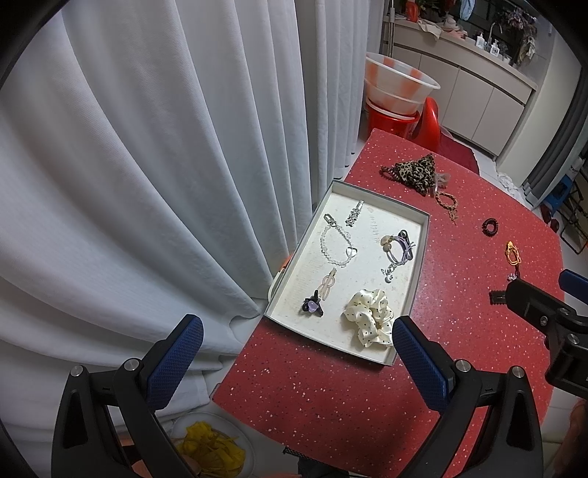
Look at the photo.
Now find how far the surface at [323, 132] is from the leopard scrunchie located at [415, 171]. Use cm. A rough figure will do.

About 38 centimetres.

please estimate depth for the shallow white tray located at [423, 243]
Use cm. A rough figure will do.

Approximately 37 centimetres.

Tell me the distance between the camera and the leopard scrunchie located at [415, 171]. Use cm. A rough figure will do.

44 centimetres or so.

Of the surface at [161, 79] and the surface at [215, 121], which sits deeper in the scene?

The surface at [215, 121] sits farther back.

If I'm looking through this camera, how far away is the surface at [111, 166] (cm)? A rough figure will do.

It's 19 centimetres away.

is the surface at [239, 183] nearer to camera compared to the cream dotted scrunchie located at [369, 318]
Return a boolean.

False

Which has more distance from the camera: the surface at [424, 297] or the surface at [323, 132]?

Farther: the surface at [323, 132]

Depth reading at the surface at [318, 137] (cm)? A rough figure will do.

I'd say 70 centimetres.

